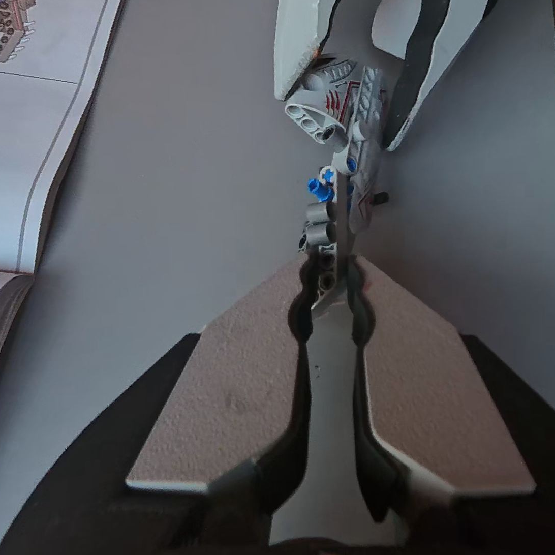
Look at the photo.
[request] Please tell me the depth of the grey lego assembly at (355, 146) as seen from the camera. Reply in plain English.
[reply] Somewhere near 164 mm.
[request] Range to the spot at (10, 249)? Reply in plain English.
[reply] 181 mm, roughly.
[request] Under 200 mm from the camera, the spot at (174, 351)?
[reply] Yes.
